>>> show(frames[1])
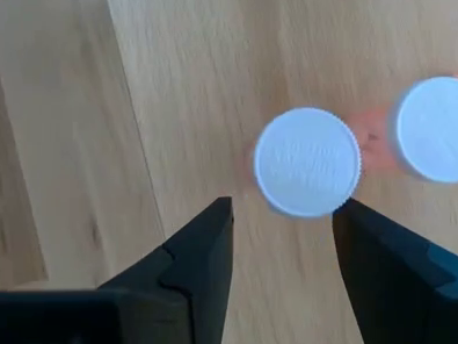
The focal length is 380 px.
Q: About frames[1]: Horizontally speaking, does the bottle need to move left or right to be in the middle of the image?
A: Left
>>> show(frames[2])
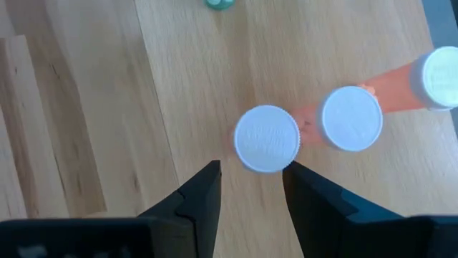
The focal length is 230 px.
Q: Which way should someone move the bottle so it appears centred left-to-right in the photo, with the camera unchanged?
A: Left
